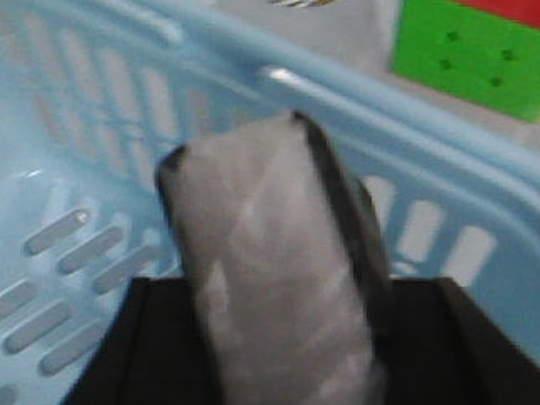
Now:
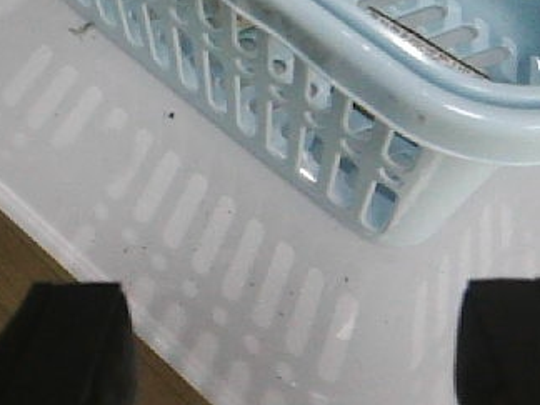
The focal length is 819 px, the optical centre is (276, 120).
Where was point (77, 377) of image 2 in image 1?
on the gripper
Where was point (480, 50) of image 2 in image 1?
hidden
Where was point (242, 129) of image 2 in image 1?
out of view
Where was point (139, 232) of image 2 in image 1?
out of view
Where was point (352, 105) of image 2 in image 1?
out of view
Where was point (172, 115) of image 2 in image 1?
out of view
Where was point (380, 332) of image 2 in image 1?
out of view
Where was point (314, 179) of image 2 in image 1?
out of view
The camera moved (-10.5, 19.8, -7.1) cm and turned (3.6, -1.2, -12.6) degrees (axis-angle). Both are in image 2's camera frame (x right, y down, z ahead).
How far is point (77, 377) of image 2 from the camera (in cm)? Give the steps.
Same point in image 1: it moves with the camera, so can't triangulate
Depth ~ 8.8 cm
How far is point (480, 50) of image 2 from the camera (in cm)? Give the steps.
Same point in image 1: hidden, so can't triangulate
Depth ~ 46.5 cm
